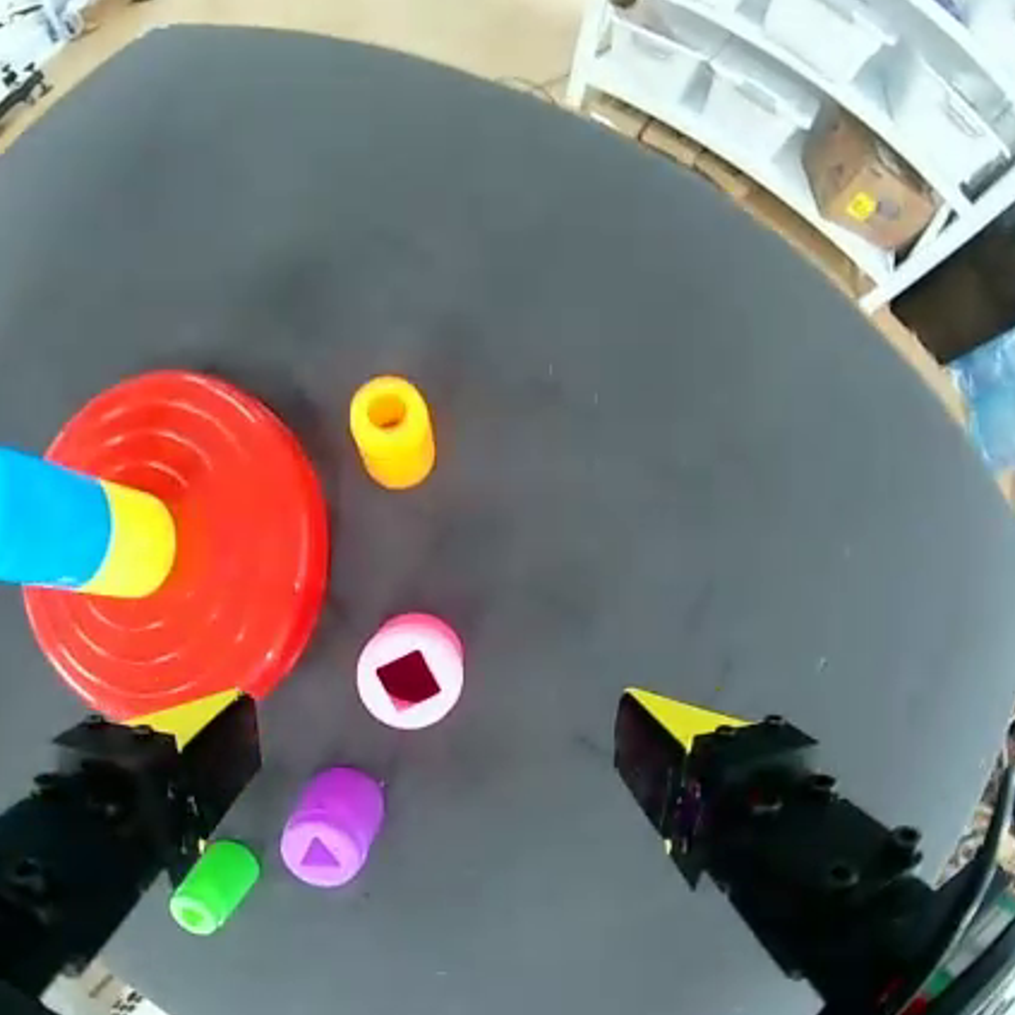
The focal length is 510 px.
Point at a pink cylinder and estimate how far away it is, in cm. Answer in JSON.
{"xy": [413, 658], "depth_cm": 16.1}
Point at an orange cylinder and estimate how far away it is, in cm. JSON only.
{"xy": [392, 418], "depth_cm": 18.4}
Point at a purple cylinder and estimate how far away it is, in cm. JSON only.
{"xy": [332, 826], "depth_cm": 15.4}
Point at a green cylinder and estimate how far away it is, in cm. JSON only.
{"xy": [226, 872], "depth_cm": 17.3}
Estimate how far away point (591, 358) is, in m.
0.228
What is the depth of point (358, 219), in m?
0.240
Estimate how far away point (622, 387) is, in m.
0.226
